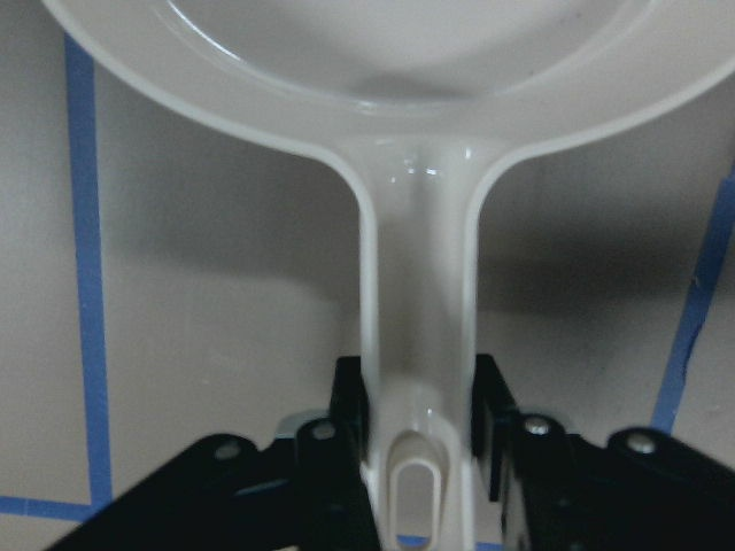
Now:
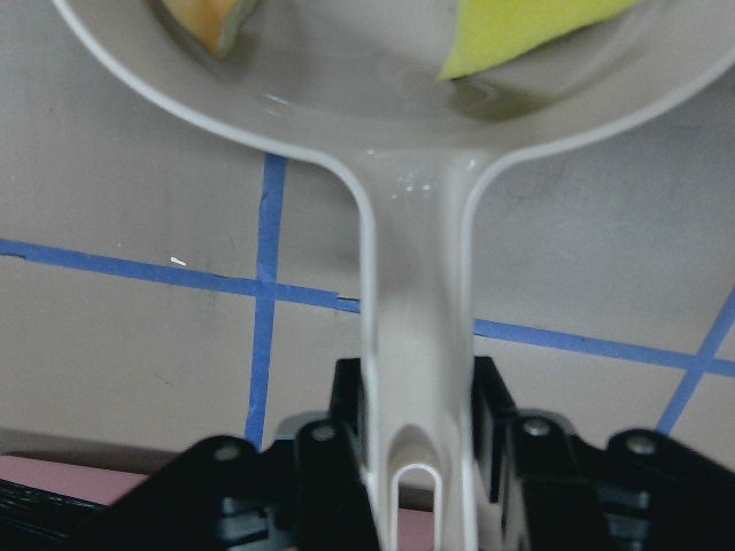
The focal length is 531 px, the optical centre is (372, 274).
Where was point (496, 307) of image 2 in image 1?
out of view
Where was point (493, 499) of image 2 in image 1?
on the gripper
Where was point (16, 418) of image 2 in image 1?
out of view
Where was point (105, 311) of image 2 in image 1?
out of view
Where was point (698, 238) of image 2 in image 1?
out of view
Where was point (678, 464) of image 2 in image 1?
on the gripper
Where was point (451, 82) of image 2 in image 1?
out of view
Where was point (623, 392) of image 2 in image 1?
out of view
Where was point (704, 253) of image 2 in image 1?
out of view
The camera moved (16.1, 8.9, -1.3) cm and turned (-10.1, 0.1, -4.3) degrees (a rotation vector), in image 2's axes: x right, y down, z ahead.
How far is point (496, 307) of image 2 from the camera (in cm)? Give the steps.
Same point in image 1: out of view, so can't triangulate
Estimated depth: about 26.8 cm
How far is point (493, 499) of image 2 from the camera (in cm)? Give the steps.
Same point in image 1: it moves with the camera, so can't triangulate
Estimated depth: about 12.2 cm
